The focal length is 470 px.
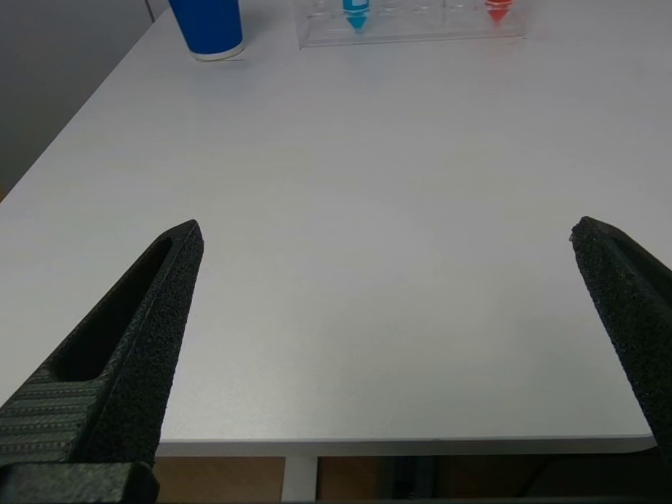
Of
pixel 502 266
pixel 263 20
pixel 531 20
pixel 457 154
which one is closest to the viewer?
pixel 502 266

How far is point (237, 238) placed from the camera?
319mm

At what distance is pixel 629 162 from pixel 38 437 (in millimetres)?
383

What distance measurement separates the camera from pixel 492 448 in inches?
8.35

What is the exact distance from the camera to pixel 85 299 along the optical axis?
293 mm

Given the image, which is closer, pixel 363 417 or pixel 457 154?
pixel 363 417

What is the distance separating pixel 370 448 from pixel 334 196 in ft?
0.585

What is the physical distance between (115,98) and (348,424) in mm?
413

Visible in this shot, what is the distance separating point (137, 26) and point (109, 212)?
486 mm

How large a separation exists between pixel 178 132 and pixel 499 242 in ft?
0.953

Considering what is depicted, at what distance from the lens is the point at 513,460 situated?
23.2 centimetres

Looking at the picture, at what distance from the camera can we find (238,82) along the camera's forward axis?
1.554 feet

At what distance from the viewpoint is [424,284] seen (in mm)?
276

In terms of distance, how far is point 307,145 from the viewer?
0.387 m

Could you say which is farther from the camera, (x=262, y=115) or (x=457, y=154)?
(x=262, y=115)

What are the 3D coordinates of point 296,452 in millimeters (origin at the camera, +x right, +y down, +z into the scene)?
(-18, 94, 223)

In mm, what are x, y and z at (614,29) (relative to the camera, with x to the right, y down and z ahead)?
(295, -235, 478)

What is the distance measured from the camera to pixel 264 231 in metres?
0.320

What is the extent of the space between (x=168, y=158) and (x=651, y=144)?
38.2 cm

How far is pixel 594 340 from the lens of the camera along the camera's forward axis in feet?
0.783

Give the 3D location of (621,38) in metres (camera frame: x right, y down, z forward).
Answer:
(0.294, -0.220, 0.466)

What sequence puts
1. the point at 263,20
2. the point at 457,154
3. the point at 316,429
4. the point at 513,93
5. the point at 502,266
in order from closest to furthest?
the point at 316,429, the point at 502,266, the point at 457,154, the point at 513,93, the point at 263,20
